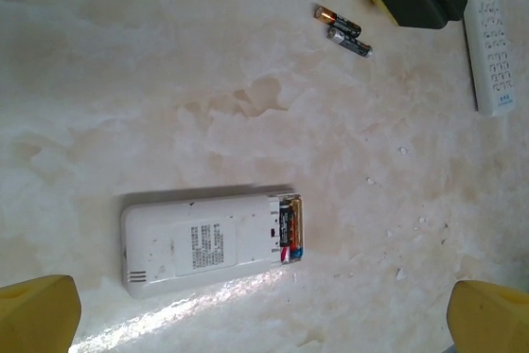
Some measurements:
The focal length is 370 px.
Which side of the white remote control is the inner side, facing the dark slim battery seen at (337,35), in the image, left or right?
left
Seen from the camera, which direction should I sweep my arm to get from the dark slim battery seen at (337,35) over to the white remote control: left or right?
right
